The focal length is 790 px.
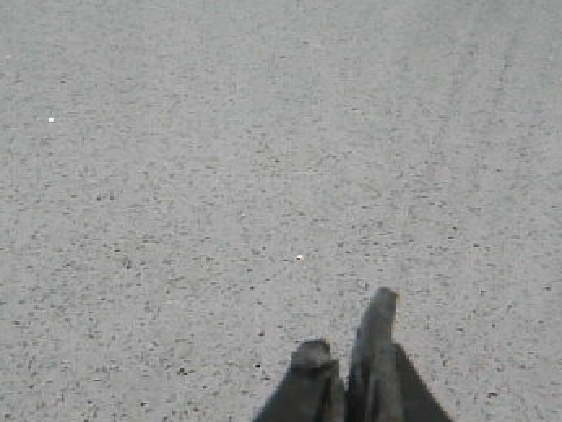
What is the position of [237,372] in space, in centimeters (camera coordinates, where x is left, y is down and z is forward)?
(1.9, 7.2, 35.7)

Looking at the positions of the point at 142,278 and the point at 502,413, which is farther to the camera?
the point at 142,278

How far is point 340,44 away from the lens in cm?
65.2

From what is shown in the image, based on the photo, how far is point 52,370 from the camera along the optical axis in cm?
35.9

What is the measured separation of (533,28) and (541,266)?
1.127 feet

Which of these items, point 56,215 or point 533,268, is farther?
point 56,215

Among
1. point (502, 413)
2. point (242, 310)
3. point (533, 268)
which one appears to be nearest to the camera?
point (502, 413)

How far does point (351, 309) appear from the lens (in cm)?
39.0

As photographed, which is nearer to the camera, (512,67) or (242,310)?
(242,310)

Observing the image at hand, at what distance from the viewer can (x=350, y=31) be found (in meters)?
0.67

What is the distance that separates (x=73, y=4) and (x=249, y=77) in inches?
7.92

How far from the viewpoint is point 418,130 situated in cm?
53.6

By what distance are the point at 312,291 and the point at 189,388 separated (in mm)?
84

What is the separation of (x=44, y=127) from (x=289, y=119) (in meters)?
0.16

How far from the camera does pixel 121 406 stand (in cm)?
34.2

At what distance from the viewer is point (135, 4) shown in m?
0.71

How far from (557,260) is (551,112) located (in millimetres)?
176

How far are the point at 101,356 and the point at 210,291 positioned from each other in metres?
0.06

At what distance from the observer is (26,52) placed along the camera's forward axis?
626mm

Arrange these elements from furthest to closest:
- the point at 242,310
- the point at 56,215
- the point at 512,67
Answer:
1. the point at 512,67
2. the point at 56,215
3. the point at 242,310

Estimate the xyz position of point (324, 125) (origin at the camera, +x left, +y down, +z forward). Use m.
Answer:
(-0.029, -0.058, 0.541)

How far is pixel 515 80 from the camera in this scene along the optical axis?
60.4cm

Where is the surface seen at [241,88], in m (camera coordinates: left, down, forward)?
(0.028, -0.089, 0.584)
